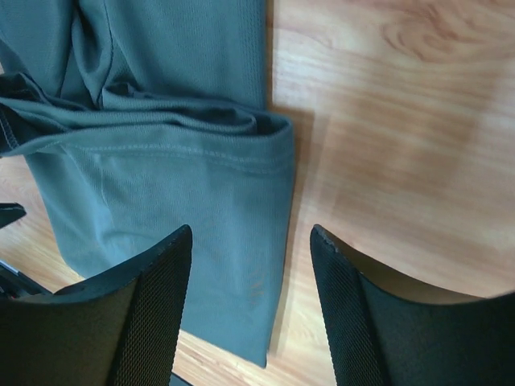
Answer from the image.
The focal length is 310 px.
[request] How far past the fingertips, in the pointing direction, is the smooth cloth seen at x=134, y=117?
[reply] 48 mm
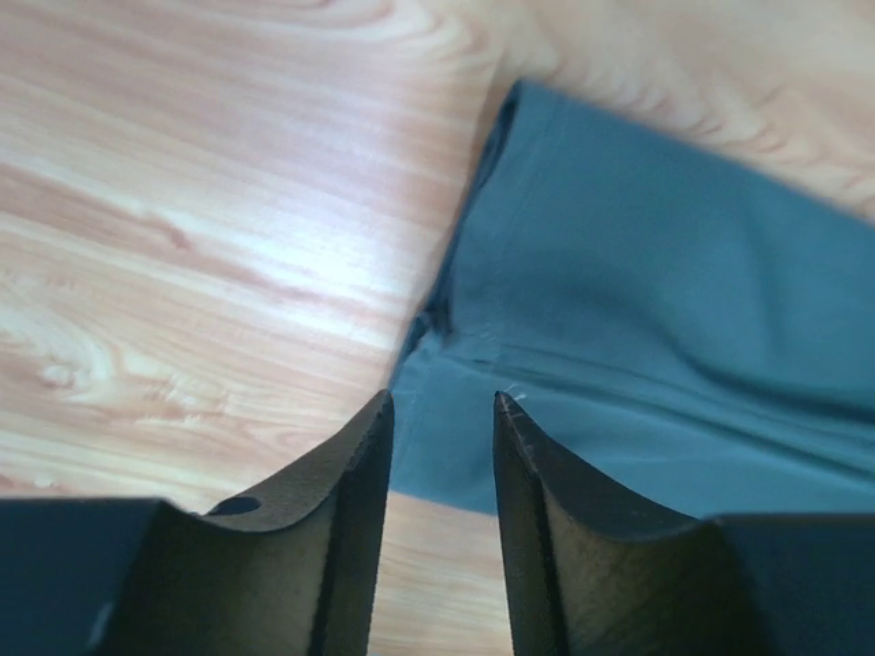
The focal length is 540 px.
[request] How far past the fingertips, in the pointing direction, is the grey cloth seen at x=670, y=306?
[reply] 92 mm
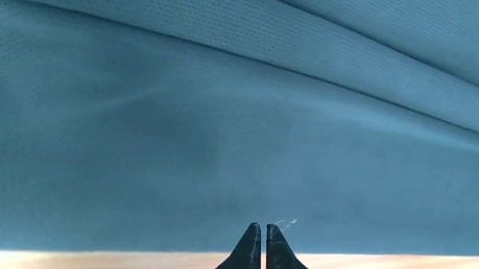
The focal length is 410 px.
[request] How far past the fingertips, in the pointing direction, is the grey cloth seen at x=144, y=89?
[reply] 32 mm
